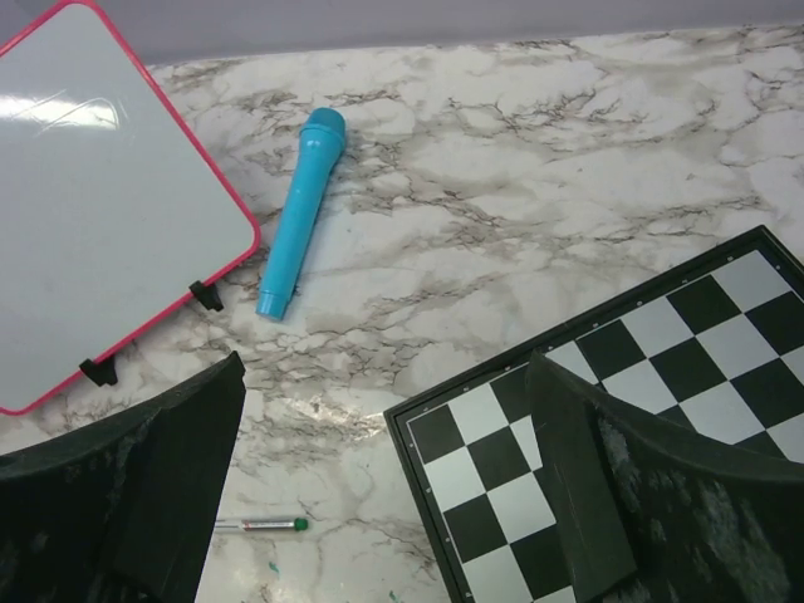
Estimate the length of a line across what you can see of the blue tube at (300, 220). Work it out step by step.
Actual size ≈ 22.9 cm
Endpoints: (275, 318), (330, 110)
Apparent size = √((330 - 275)² + (318 - 110)²) = 215 px
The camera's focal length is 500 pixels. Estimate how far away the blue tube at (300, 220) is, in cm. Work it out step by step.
Depth = focal length × actual size / apparent size = 500 × 22.9 / 215 = 53.3 cm
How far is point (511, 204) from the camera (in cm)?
45.5
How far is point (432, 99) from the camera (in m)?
0.54
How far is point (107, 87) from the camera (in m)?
0.46
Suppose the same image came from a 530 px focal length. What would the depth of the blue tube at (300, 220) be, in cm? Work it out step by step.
Depth = focal length × actual size / apparent size = 530 × 22.9 / 215 = 56.5 cm
